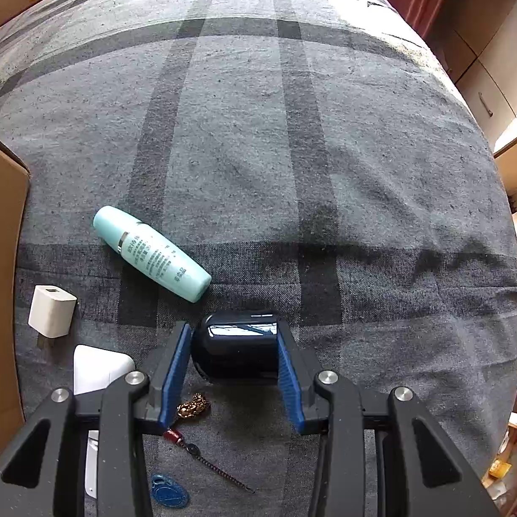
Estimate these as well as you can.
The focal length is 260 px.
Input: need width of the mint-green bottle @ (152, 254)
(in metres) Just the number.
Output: 0.025
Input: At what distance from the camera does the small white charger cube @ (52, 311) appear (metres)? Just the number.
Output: 0.138
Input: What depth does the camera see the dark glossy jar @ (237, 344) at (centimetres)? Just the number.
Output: 11.0
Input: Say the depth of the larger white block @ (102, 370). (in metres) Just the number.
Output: 0.141
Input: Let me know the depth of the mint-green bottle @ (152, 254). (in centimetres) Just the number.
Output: 14.2
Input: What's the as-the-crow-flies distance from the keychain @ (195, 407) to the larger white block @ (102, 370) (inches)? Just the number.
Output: 2.5
